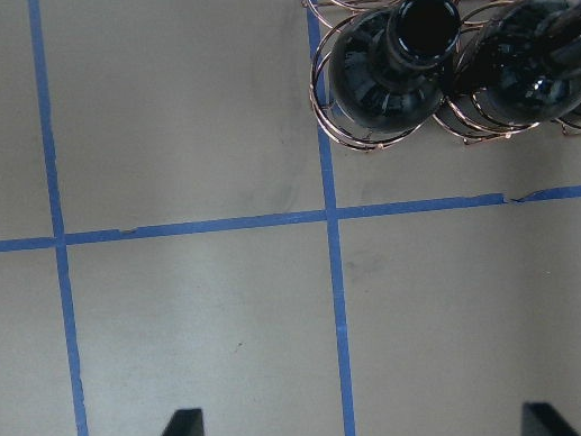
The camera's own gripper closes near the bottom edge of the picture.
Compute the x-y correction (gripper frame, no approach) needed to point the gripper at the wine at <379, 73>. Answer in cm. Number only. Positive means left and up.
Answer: (-1.7, 12.5)
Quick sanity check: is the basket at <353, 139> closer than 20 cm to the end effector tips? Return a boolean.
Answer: false
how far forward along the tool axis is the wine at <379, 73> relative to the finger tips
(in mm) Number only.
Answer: 112
